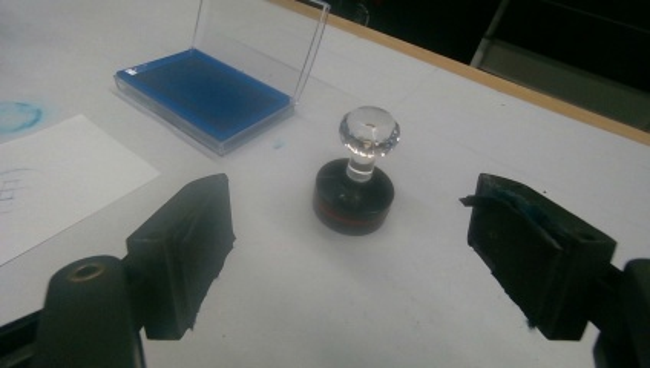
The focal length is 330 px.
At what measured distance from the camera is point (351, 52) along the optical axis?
42.8cm

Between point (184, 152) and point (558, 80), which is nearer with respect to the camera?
point (184, 152)

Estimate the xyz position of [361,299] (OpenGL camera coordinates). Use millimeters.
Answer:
(21, -65, -187)

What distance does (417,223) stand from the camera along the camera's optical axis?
23.4 cm

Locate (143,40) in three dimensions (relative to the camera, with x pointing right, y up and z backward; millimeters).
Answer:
(-205, 162, -375)

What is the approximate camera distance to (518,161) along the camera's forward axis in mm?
306

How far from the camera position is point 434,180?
27.0cm

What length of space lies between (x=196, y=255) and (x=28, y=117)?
0.282 m

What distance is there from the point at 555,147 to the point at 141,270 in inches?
15.00

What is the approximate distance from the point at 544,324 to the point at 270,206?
17.7cm

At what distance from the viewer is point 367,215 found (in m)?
0.206

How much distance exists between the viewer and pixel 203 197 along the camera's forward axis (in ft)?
0.258

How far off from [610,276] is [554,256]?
0.034 feet

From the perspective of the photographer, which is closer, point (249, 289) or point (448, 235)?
point (249, 289)

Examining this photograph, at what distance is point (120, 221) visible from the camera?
201 millimetres

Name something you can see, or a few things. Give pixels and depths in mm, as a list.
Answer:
- round black stamp (354, 197): 207 mm
- white paper sheet (52, 180): 217 mm

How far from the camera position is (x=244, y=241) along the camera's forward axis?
20.3 centimetres

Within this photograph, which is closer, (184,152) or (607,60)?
(184,152)
